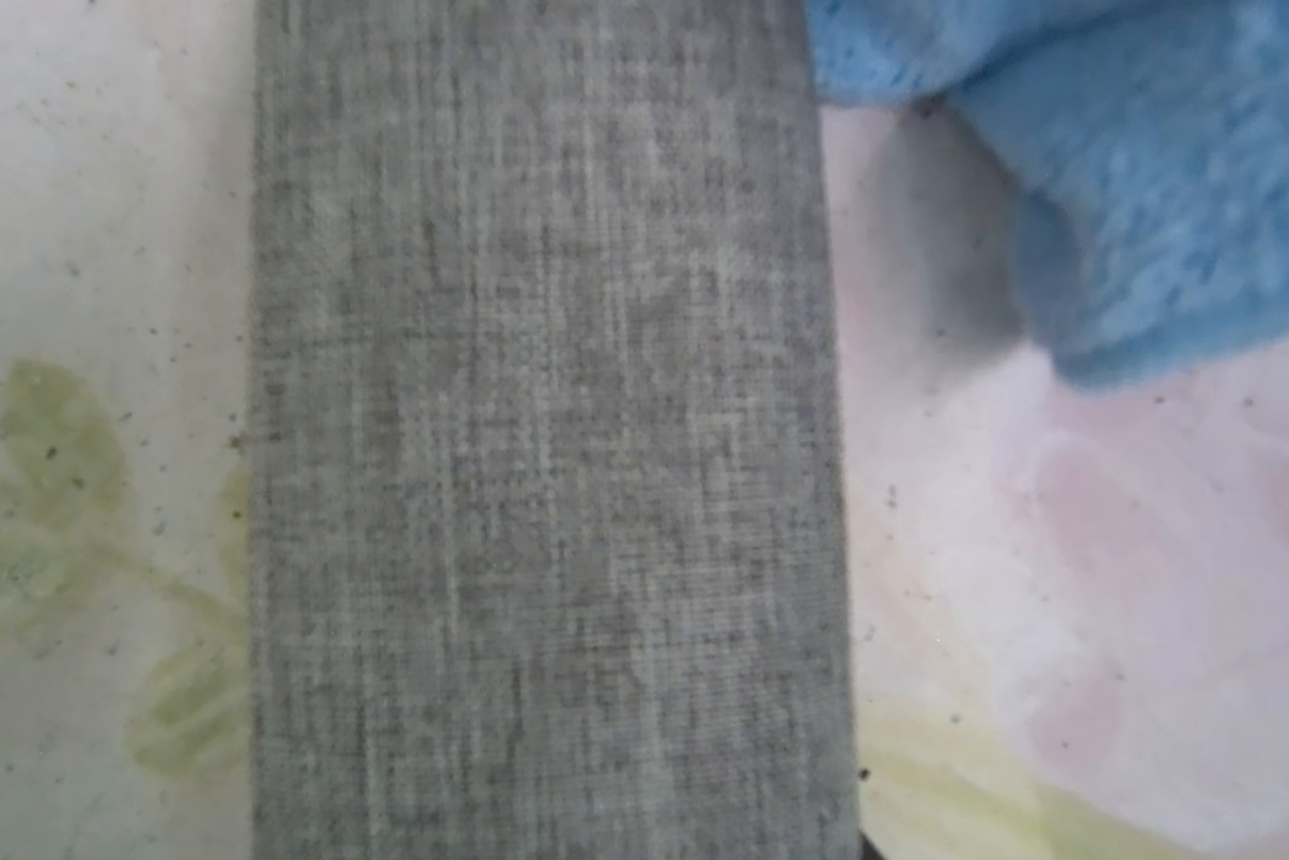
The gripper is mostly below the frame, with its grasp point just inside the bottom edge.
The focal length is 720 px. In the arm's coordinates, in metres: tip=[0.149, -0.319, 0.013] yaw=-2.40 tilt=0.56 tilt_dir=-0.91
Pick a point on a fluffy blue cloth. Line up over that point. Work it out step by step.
Fluffy blue cloth: at (1264, 33)
Going straight down, the gripper lands at: (566, 857)
Error right in the image ≈ 0.060 m
Error up in the image ≈ 0.080 m
Image right, in the arm's axes = (cos(yaw), sin(yaw)) = (cos(-2.40), sin(-2.40)) = (-0.737, -0.675)
Image up, in the arm's axes = (-sin(yaw), cos(yaw)) = (0.675, -0.737)
Move = error right * image right + error up * image up = 0.060 * (-0.737, -0.675) + 0.080 * (0.675, -0.737) = (0.010, -0.099) m
New position = tip + move = (0.149, -0.319) + (0.010, -0.099) = (0.159, -0.418) m
Distance to move = sqrt(0.010^2 + (-0.099)^2) = 0.100 m
Lined up before the move (within 0.02 m)? 0.100 >= 0.02, so no
